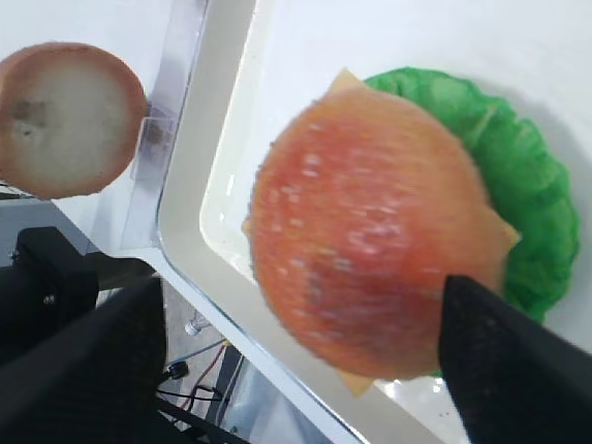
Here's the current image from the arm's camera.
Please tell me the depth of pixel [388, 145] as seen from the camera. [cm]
approx. 13.4 cm

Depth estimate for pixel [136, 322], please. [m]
approx. 0.104 m

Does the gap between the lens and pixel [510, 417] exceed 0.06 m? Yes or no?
yes

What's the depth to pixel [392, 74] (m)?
approx. 0.193 m

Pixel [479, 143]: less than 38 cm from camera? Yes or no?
yes

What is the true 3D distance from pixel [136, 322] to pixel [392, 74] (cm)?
approx. 13.7 cm

